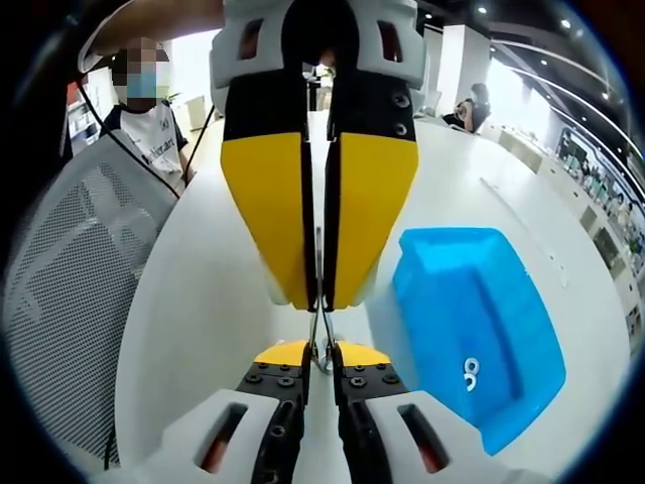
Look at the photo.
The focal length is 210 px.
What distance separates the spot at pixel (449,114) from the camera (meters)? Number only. 1.623
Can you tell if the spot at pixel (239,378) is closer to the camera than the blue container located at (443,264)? yes
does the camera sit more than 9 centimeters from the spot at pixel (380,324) yes
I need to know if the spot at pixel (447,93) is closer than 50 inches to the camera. no
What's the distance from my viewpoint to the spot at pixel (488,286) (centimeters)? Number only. 16.6
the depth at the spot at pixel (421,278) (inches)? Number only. 5.0
